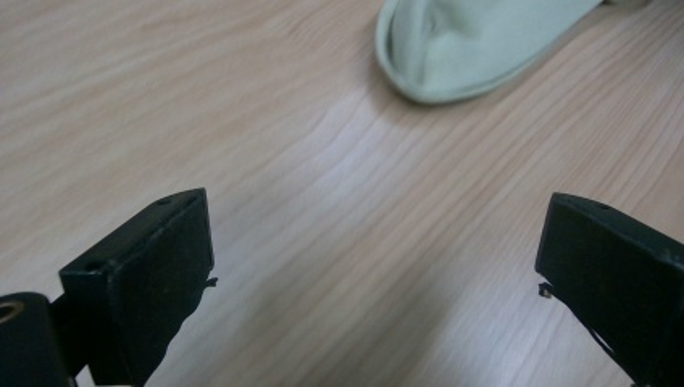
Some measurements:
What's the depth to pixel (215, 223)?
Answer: ~13.1 cm.
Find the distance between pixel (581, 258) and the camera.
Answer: ~7.8 cm.
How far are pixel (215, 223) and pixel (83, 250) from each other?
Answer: ~4.6 cm.
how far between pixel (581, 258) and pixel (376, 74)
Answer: ~12.1 cm.
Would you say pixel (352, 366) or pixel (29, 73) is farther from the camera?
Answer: Pixel (29, 73).
